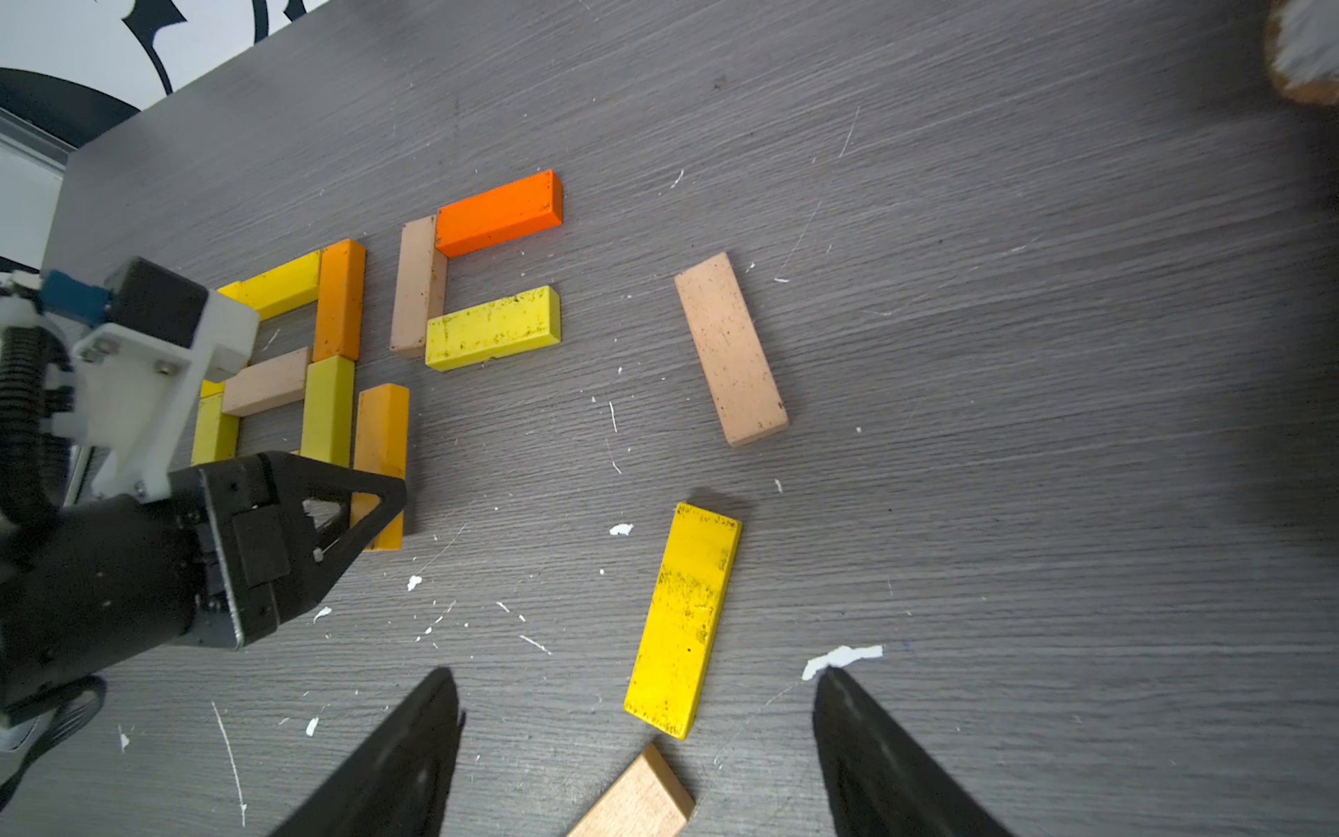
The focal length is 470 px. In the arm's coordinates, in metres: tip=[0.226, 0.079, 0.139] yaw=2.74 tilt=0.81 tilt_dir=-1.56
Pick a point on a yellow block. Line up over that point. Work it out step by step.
Yellow block: pixel (676, 637)
Spot straight below the gripper: (759, 617)
Error right in the image ≈ -0.035 m
Error up in the image ≈ -0.008 m
Image right, in the arm's axes = (cos(yaw), sin(yaw)) = (cos(2.74), sin(2.74)) = (-0.920, 0.391)
Image up, in the arm's axes = (-sin(yaw), cos(yaw)) = (-0.391, -0.920)
Move = error right × image right + error up × image up = -0.035 × (-0.920, 0.391) + (-0.008) × (-0.391, -0.920) = (0.035, -0.006) m
Goal = tip + move = (0.226, 0.079) + (0.035, -0.006) = (0.261, 0.073) m
Length of the move = √(0.035² + (-0.006)²) = 0.036 m
Lined up before the move (within 0.02 m)? 0.036 ≥ 0.02, so no
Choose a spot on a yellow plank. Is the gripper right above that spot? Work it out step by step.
Yellow plank: pixel (328, 408)
Spot straight below the gripper: (759, 617)
Error right in the image ≈ -0.283 m
Error up in the image ≈ 0.113 m
Image right, in the arm's axes = (cos(yaw), sin(yaw)) = (cos(2.74), sin(2.74)) = (-0.920, 0.391)
Image up, in the arm's axes = (-sin(yaw), cos(yaw)) = (-0.391, -0.920)
Move = error right × image right + error up × image up = -0.283 × (-0.920, 0.391) + 0.113 × (-0.391, -0.920) = (0.216, -0.215) m
Goal = tip + move = (0.226, 0.079) + (0.216, -0.215) = (0.442, -0.136) m
Length of the move = √(0.216² + (-0.215)²) = 0.305 m
Lined up (within 0.02 m)? 0.305 ≥ 0.02, so no
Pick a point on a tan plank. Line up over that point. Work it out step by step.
Tan plank: pixel (746, 396)
Spot straight below the gripper: (759, 617)
Error right in the image ≈ 0.001 m
Error up in the image ≈ 0.093 m
Image right, in the arm's axes = (cos(yaw), sin(yaw)) = (cos(2.74), sin(2.74)) = (-0.920, 0.391)
Image up, in the arm's axes = (-sin(yaw), cos(yaw)) = (-0.391, -0.920)
Move = error right × image right + error up × image up = 0.001 × (-0.920, 0.391) + 0.093 × (-0.391, -0.920) = (-0.037, -0.085) m
Goal = tip + move = (0.226, 0.079) + (-0.037, -0.085) = (0.189, -0.006) m
Length of the move = √((-0.037)² + (-0.085)²) = 0.093 m
Lined up before the move (within 0.02 m)? 0.093 ≥ 0.02, so no
